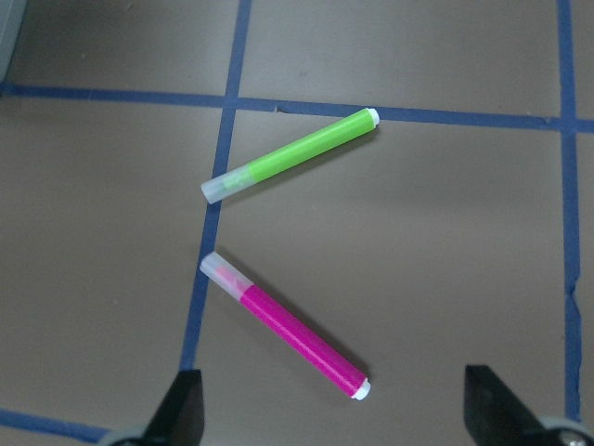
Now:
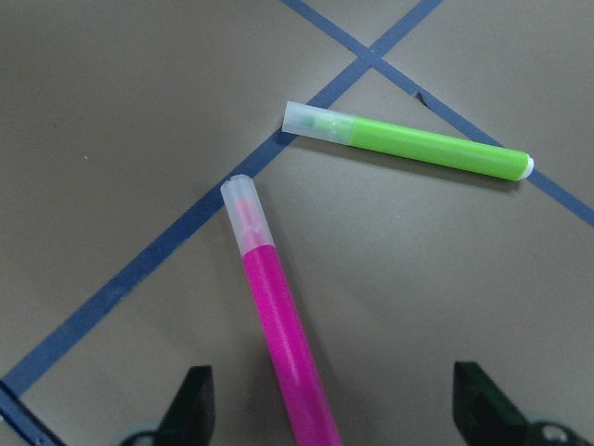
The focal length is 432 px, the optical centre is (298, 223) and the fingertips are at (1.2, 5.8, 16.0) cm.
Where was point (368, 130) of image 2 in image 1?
[261, 168]
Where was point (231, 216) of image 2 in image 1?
[217, 282]
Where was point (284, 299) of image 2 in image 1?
[280, 315]
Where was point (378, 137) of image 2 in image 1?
[270, 167]
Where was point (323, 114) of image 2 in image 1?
[227, 178]
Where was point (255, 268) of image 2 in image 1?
[251, 305]
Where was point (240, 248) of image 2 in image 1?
[235, 297]
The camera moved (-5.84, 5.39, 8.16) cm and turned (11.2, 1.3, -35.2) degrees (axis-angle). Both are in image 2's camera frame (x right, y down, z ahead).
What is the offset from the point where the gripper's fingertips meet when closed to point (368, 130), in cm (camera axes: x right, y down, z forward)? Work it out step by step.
In image 1: (261, 168)
Lens distortion: small
With the camera's turn undone = (261, 168) rotated by (-11.2, -1.3, 35.2) degrees = (265, 233)
Shift in x = 265 - 368 = -103 px
Pixels from centre = 265 - 298 = -33 px
Depth = (focal length · move right - pixels from centre · move ahead) / shift = (432 · (-5.84) - (-33) · 8.16) / (-103) = (-2522.88 - (-269.28)) / (-103) = -2253.6 / (-103) = 21.9 cm
Right of the camera = (x - centre x) · depth / focal length = (368 - 298) · 21.9 / 432 = 3.5 cm
Down from the camera = (y - centre y) · depth / focal length = (130 - 223) · 21.9 / 432 = -4.7 cm
From the fingertips = (right, down, depth) - fingertips = (3.5, -4.7, 21.9) - (1.2, 5.8, 16.0) = (2.3, -10.5, 5.9) cm
Is that point where the fingertips would close? no
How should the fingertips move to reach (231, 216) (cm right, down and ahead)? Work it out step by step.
In image 1: (217, 282)
Lens distortion: small
With the camera's turn undone = (217, 282) rotated by (-11.2, -1.3, 35.2) degrees = (159, 302)
Shift in y = 302 - 216 = 86 px
Pixels from centre = 302 - 223 = 79 px
Depth = (focal length · move down - pixels from centre · move ahead) / shift = (432 · 5.39 - 79 · 8.16) / 86 = (2328.48 - 644.64) / 86 = 1683.84 / 86 = 19.6 cm
Right of the camera = (x - centre x) · depth / focal length = (231 - 298) · 19.6 / 432 = -3.0 cm
Down from the camera = (y - centre y) · depth / focal length = (216 - 223) · 19.6 / 432 = -0.3 cm
From the fingertips = (right, down, depth) - fingertips = (-3.0, -0.3, 19.6) - (1.2, 5.8, 16.0) = (-4.2, -6.1, 3.6) cm
Is that point where the fingertips would close? no
